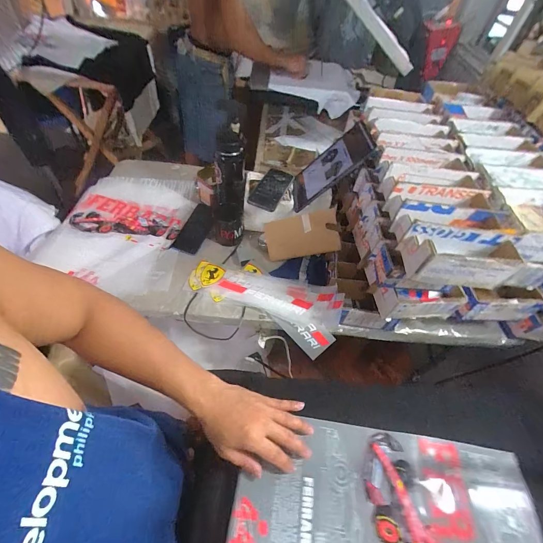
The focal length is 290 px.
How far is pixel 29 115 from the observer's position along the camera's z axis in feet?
3.46

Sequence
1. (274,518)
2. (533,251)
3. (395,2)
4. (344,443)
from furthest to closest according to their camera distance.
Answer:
(395,2)
(533,251)
(344,443)
(274,518)

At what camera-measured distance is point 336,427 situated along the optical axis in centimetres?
47.5

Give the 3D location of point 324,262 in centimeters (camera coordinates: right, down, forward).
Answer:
(14.3, -2.5, 79.6)

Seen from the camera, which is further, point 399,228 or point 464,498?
point 399,228

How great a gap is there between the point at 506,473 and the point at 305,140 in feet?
4.11

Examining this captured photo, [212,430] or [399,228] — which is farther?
[399,228]

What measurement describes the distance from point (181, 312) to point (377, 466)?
522mm

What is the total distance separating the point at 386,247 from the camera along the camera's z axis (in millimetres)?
593

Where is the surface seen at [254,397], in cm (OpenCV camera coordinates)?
(-2.6, 19.1, 44.7)

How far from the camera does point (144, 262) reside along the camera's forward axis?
0.83 meters

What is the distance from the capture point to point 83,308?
14.55 inches

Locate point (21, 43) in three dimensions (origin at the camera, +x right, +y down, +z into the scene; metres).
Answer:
(-1.210, -1.103, 1.424)

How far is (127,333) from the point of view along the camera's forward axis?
39.7cm

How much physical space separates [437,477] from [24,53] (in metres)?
2.25

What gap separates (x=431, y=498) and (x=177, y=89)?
2470 millimetres

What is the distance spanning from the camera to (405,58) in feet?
4.01

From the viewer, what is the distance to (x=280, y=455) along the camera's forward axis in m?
0.41

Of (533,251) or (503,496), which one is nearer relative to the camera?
(503,496)

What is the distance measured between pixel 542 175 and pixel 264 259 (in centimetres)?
67.5

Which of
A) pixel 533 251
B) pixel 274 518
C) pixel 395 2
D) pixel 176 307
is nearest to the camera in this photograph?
pixel 274 518

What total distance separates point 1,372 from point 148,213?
83.6 centimetres

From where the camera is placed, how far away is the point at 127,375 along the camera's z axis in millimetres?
409
